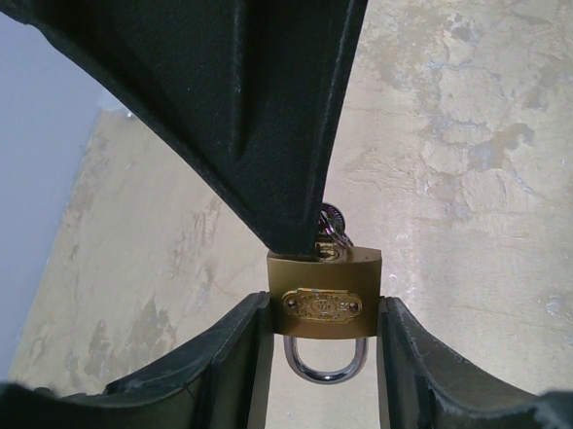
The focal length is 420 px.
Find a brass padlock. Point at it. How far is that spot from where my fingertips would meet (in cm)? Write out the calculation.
Where the fingertips would meet: at (326, 305), depth ≈ 14.8 cm
Brass padlock: at (323, 289), depth ≈ 13.3 cm
Ahead = object depth − fingertip depth = 13.3 − 14.8 = -1.5 cm
Right of the fingertips ≈ 0.0 cm
Down from the fingertips ≈ -0.8 cm
Distance = √(ahead² + right² + down²) = √((-1.5)² + 0.0² + (-0.8)²) = 1.7 cm
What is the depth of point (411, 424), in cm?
6.9
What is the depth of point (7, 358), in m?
0.54
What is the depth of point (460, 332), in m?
0.27
